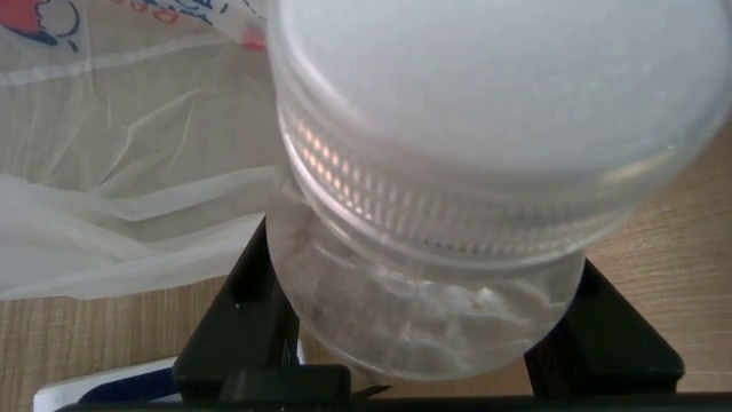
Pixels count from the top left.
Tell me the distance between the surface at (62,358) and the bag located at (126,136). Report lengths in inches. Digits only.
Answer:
5.2
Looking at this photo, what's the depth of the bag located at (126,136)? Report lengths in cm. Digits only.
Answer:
23.6
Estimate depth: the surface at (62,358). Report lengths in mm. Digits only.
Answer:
185
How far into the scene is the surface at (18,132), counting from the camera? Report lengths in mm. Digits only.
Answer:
210
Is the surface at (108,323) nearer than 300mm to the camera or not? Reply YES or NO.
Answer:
YES
